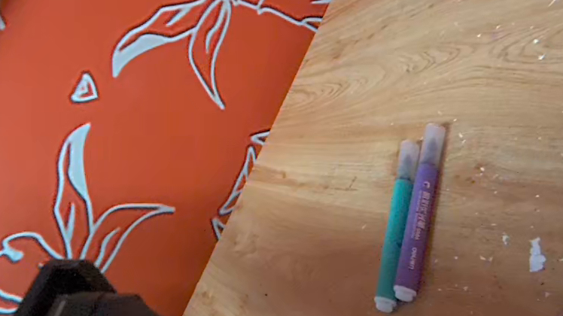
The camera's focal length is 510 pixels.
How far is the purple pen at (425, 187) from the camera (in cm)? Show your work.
Physical size ≈ 13.6 cm
Edges: (404, 301), (437, 124)
Apparent size = √((437 − 404)² + (301 − 124)²) = 180 px
Depth = focal length × physical size ÷ apparent size = 510 × 13.6 ÷ 180 = 38.5 cm
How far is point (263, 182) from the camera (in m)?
0.678
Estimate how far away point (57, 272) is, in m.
0.140
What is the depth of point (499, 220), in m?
0.320
